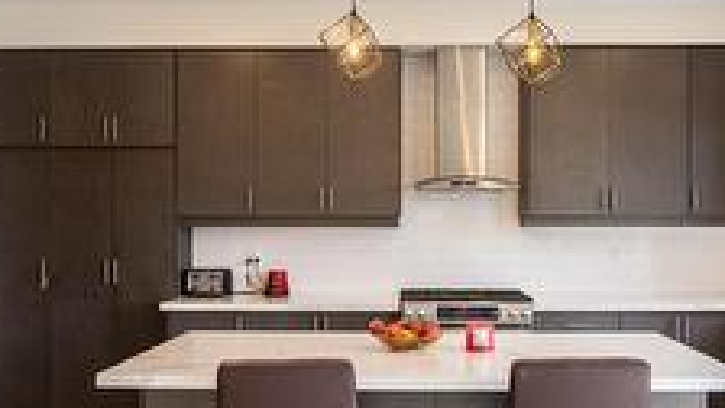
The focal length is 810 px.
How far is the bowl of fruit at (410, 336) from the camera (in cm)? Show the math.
Opposite edges: (369, 333), (442, 329)
Physical span: about 26.8 cm
Span in the image = sqrt((442 - 369)^2 + (333 - 329)^2) = 73 px
Distance from the camera = focal length * physical span / span in the image = 810 * 26.8 / 73 = 297.4 cm
